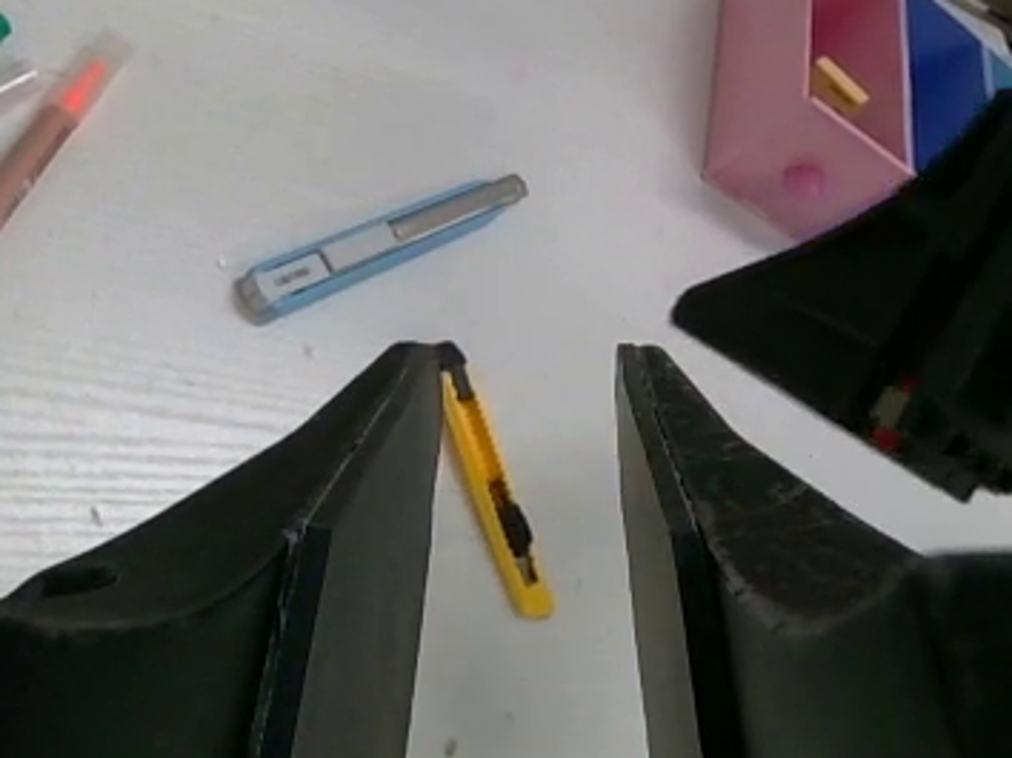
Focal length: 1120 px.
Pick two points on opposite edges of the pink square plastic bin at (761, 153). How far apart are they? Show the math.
Real span ≈ 10.2 cm
Opposite edges: (716, 70), (907, 70)
Span in the image = 907 - 716 = 191 px
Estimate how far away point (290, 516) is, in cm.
8.7
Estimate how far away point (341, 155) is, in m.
0.426
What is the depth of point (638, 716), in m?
0.398
